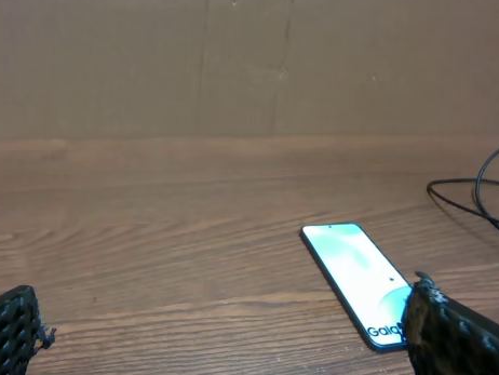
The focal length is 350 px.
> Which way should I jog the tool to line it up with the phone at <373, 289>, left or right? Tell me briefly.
To center on the phone at <373, 289>, the arm must translate right.
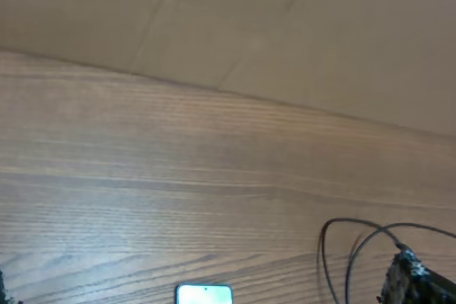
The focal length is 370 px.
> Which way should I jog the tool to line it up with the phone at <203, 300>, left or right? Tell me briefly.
To center on the phone at <203, 300>, the arm must translate right.
